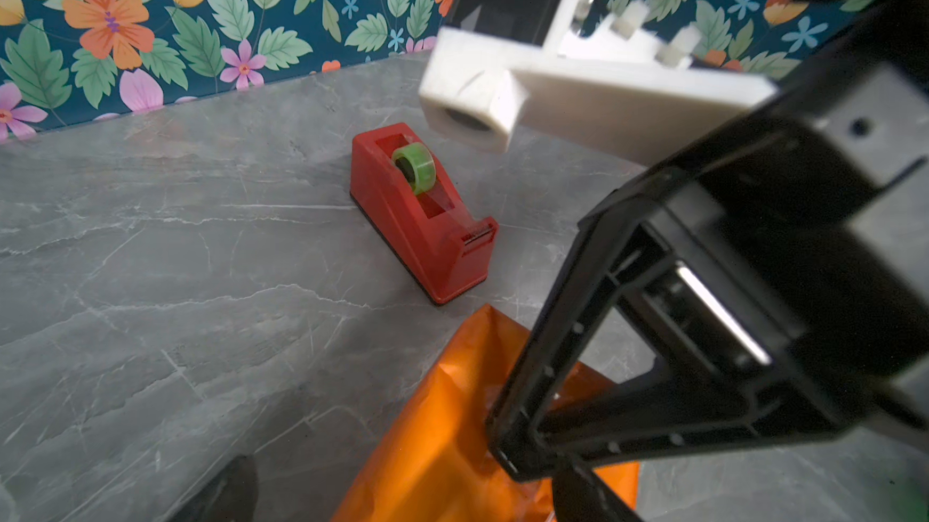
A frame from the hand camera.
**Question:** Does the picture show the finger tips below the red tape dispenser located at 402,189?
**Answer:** Yes.

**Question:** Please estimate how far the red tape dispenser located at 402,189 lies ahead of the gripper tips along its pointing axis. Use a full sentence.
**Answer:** Moving straight along its axis, the tool tip reaches the level of the red tape dispenser located at 402,189 after 22.8 centimetres.

